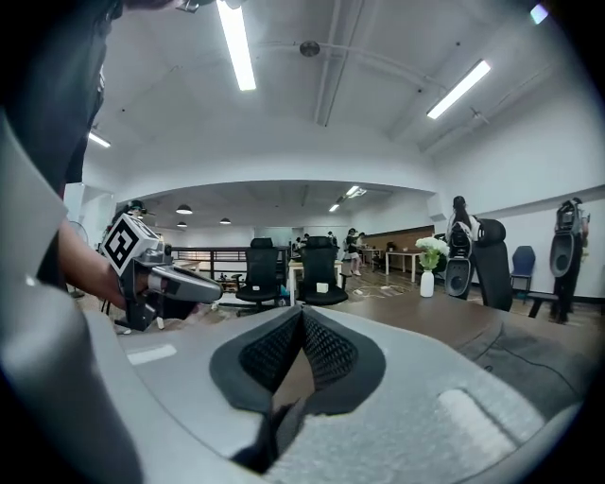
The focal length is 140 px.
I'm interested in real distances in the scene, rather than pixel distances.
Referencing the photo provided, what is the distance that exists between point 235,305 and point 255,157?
2.449 m

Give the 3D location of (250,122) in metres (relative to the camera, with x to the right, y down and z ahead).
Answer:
(-0.973, -2.145, 2.170)

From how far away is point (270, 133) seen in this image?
7.364 feet

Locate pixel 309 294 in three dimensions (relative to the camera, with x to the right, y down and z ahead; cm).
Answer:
(8.7, 66.7, 158.6)

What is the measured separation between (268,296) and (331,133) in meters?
2.969

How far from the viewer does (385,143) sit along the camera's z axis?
249.2 centimetres

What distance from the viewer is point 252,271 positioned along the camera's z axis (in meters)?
1.935

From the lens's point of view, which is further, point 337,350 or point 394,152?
point 394,152

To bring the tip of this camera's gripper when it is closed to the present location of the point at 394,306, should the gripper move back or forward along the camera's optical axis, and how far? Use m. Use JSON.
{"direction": "forward", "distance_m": 0.377}

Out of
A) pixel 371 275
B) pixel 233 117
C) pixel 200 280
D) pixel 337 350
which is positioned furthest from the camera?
pixel 371 275

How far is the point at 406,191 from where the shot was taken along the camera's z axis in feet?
8.670

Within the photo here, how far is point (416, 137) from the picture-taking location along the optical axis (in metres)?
2.260

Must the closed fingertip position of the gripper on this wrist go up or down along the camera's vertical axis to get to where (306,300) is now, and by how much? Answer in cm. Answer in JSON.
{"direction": "down", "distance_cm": 62.9}

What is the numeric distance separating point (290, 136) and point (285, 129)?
7.19 inches

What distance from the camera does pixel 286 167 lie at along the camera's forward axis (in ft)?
7.443

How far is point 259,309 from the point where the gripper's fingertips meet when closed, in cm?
192.6

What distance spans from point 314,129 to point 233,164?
163.2 cm

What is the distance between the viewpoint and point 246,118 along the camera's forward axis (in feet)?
7.053

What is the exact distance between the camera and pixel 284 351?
0.252 ft

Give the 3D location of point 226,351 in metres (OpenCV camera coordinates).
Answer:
(-0.031, 0.048, 0.046)

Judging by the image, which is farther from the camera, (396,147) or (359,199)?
(359,199)

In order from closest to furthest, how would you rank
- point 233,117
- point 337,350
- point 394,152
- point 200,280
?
point 337,350
point 200,280
point 233,117
point 394,152

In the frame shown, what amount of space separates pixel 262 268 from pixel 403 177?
317.1 cm

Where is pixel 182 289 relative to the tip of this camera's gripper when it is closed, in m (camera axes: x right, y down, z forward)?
(-0.152, 0.018, 0.046)

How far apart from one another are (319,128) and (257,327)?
315.6 cm

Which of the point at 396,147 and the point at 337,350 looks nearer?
the point at 337,350

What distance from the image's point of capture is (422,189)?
246.5 cm
